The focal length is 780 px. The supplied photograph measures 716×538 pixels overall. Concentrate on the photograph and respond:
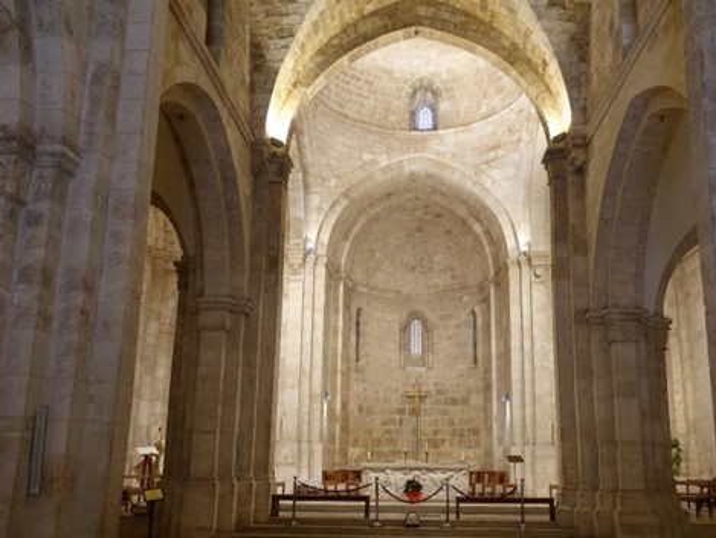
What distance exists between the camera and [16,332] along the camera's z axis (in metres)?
7.56

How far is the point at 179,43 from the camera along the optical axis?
1161cm

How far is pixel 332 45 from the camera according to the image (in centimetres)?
1779

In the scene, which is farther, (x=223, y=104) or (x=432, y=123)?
(x=432, y=123)

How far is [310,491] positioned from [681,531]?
382 inches

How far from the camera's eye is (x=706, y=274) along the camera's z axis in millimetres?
8046

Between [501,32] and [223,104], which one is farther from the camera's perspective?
[501,32]

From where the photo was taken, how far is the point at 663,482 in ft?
44.2

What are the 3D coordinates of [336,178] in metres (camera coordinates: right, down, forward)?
(-0.70, -3.01, 25.96)

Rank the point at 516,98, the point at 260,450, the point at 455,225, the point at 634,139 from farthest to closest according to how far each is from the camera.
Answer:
the point at 455,225
the point at 516,98
the point at 260,450
the point at 634,139

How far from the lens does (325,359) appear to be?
1032 inches

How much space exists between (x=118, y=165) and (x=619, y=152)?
28.3ft

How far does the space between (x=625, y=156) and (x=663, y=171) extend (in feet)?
3.92

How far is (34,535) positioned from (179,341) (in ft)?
24.8

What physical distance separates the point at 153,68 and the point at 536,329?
17.5 meters

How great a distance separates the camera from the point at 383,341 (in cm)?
2969

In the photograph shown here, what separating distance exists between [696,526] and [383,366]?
54.0 feet

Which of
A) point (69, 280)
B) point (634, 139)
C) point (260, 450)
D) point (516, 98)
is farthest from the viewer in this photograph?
point (516, 98)

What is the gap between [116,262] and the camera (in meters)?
8.28

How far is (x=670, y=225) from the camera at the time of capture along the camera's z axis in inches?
564

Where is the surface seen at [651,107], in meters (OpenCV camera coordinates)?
(4.64, -2.55, 12.17)

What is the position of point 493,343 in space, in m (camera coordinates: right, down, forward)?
(4.67, 2.54, 26.63)
